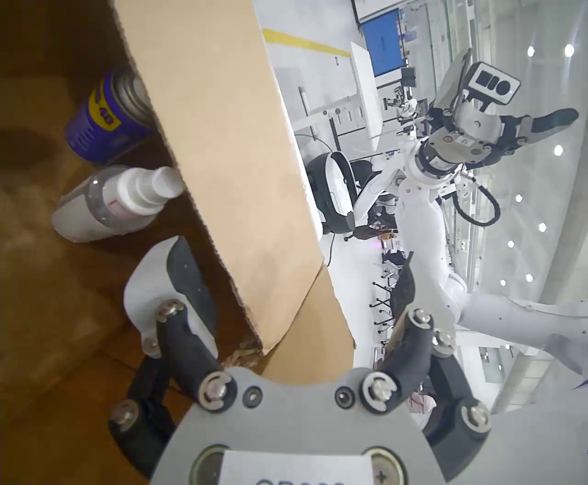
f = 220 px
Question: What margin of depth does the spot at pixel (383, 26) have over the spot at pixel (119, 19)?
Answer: 4.505 m.

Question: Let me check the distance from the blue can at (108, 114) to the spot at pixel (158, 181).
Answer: 0.079 m.

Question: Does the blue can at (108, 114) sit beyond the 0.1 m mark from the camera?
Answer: Yep.

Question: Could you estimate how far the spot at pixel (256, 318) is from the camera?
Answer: 0.124 m.

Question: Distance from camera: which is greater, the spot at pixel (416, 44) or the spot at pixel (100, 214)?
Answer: The spot at pixel (416, 44).

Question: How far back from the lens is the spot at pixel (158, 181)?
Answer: 0.106 m.

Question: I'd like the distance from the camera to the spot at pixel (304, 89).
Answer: 2.087 m.

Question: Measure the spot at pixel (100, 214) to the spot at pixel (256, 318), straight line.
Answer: 0.107 m.

